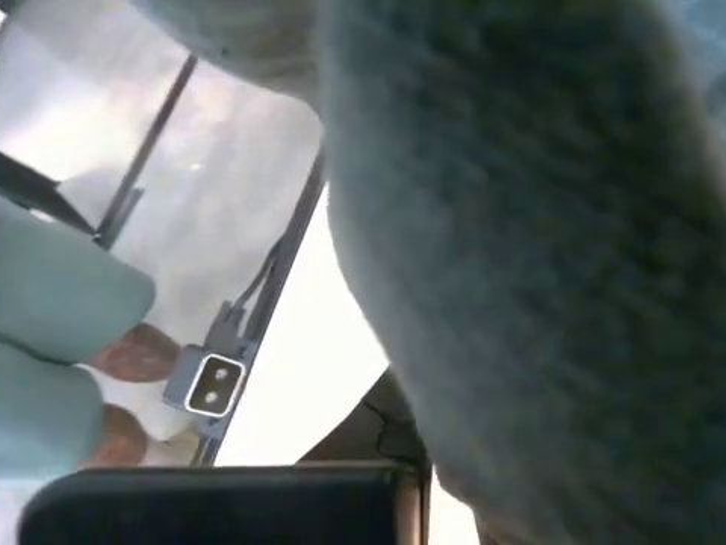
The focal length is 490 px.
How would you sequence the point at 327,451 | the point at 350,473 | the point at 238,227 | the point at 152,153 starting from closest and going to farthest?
the point at 350,473, the point at 327,451, the point at 238,227, the point at 152,153

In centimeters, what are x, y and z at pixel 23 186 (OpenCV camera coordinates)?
(-118.2, -29.9, 180.0)

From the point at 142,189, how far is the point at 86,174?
0.367 meters

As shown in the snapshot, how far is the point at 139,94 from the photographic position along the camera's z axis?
2.203m

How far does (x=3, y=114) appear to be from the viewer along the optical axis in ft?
8.573

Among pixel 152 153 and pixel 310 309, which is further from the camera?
pixel 152 153

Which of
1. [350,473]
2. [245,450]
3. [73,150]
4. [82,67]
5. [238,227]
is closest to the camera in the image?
[350,473]

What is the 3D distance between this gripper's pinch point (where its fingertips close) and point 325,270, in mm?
313

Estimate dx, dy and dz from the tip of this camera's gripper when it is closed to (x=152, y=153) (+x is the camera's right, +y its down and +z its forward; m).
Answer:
(-0.843, -0.486, 1.883)

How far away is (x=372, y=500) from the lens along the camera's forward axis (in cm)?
3.5

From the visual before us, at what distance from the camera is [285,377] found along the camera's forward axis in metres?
0.394

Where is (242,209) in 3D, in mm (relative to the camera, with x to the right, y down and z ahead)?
(-394, -209, 1665)

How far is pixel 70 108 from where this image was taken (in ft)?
7.819

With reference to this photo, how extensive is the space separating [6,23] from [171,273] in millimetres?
2495

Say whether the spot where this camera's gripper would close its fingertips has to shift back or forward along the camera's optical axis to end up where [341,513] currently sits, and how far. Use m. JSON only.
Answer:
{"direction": "back", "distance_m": 0.072}

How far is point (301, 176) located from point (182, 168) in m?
0.549

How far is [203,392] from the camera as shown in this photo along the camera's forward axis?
370 millimetres

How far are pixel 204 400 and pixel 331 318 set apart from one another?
11.2cm

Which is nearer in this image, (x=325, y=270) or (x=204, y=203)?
(x=325, y=270)

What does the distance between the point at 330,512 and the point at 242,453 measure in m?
0.380

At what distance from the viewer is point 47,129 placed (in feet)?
7.843

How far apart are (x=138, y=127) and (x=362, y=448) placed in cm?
232.1

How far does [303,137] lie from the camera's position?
1.684m

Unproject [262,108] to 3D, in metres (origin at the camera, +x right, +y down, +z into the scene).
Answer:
(-0.364, -0.602, 1.831)

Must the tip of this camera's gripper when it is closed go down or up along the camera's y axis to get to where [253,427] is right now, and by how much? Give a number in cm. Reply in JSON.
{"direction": "down", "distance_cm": 10.2}

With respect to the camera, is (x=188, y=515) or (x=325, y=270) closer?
(x=188, y=515)

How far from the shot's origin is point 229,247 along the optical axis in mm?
1619
